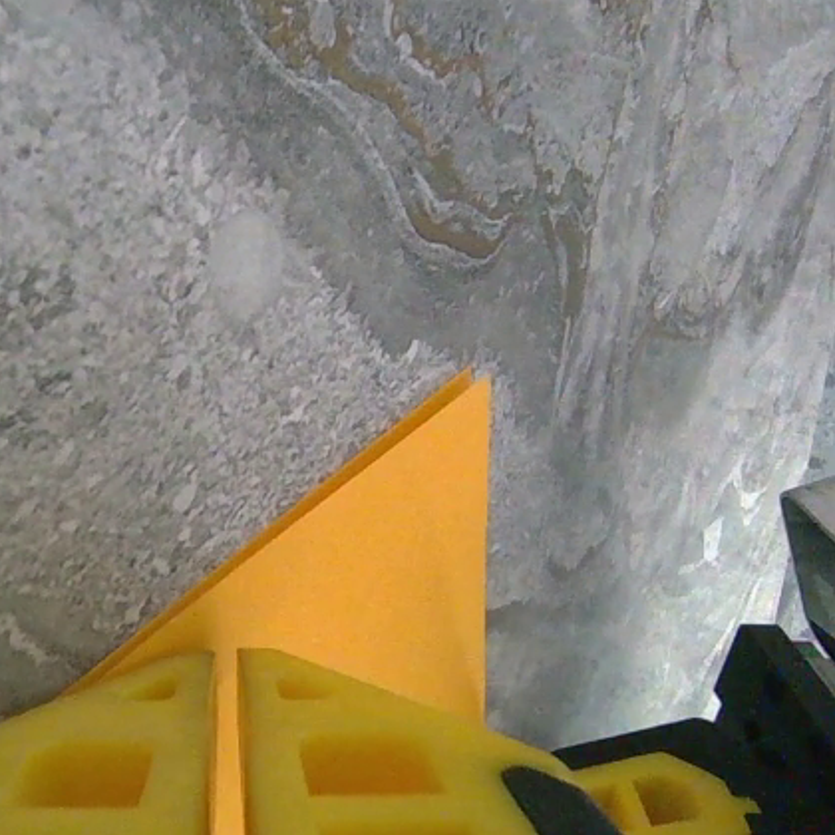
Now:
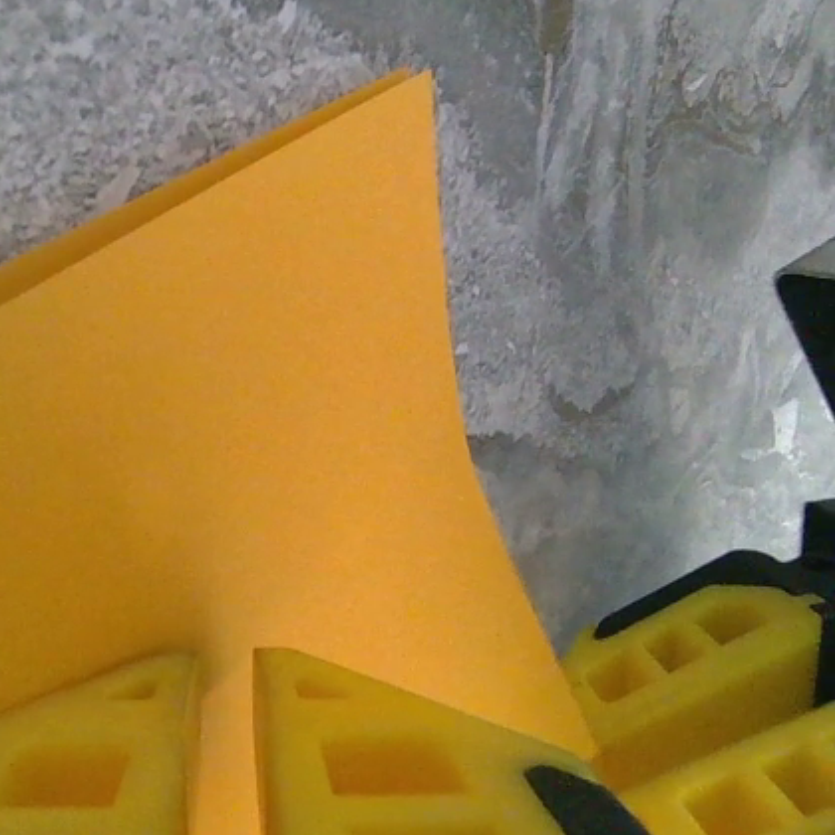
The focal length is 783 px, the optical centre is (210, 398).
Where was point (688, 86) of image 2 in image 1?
[658, 305]
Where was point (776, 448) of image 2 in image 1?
[704, 559]
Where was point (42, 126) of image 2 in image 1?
[270, 473]
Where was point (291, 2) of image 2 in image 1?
[415, 341]
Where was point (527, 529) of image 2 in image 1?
[526, 670]
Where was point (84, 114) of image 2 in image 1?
[293, 457]
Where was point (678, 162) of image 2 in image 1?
[648, 363]
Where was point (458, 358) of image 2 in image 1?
[491, 557]
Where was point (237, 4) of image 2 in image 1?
[385, 354]
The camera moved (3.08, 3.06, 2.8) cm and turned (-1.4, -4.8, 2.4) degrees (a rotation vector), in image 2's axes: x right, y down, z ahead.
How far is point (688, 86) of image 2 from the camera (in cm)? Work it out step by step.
In image 1: (658, 305)
Lens distortion: small
Without the rotation = (658, 305) rotated by (1.4, 4.8, -2.4) degrees = (746, 259)
Parallax in y = 259 − 86 = 173 px
Pixels from centre = 259 − 398 = -139 px
Depth = (focal length × move down − pixels from centre × move ahead) / parallax = (783 × 3.06 − (-139) × 2.8) / 173 = (2395.98 − (-389.2)) / 173 = 2785.18 / 173 = 16.1 cm
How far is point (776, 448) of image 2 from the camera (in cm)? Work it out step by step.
In image 1: (704, 559)
Lens distortion: too large to triangulate
Estimated depth ≈ 26.4 cm
